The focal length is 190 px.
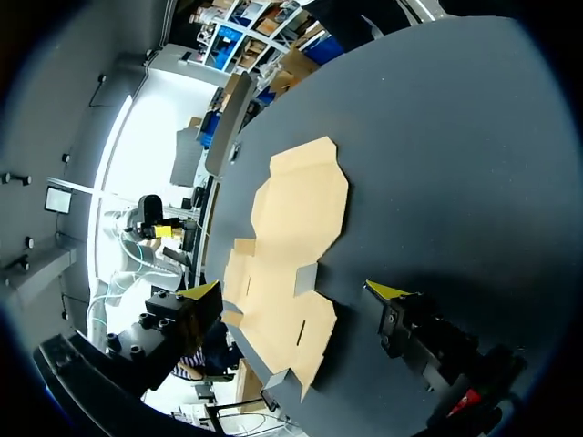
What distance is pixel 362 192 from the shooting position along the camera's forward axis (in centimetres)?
21.0

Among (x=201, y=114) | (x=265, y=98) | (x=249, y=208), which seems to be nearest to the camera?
(x=249, y=208)

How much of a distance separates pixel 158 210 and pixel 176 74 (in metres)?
3.735

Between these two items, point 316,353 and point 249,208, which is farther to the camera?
point 249,208

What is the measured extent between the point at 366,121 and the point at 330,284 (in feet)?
0.710

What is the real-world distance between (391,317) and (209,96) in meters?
3.919

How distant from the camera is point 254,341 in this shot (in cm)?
33.3

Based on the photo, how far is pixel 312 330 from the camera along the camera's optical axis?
0.725ft

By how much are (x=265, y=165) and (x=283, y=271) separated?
269mm

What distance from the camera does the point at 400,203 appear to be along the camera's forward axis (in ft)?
0.551

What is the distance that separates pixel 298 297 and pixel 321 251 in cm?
7.7

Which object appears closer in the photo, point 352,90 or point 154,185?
point 352,90

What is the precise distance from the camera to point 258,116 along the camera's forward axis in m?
0.625

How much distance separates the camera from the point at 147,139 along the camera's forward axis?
237.0cm

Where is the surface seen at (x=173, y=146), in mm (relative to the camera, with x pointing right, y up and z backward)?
(-2072, 1255, -2669)

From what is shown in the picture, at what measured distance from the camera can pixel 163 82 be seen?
7.403 ft

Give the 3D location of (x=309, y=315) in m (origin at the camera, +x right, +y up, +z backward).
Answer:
(0.021, -0.129, -0.234)

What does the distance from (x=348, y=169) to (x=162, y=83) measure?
4.054m

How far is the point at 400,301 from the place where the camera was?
2.71 inches

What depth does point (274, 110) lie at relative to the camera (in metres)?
0.506

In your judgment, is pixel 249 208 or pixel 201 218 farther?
pixel 201 218

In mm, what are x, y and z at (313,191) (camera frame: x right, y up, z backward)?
(29, 40, -281)

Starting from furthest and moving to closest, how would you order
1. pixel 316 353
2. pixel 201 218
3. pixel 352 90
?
pixel 201 218, pixel 352 90, pixel 316 353
